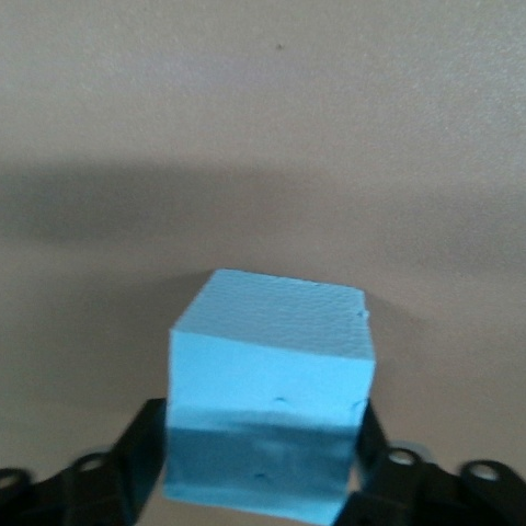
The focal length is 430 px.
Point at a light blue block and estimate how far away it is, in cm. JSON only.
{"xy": [274, 358], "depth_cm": 11.9}
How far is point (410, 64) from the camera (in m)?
0.144
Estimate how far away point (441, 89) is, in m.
0.145
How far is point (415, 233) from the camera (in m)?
0.160
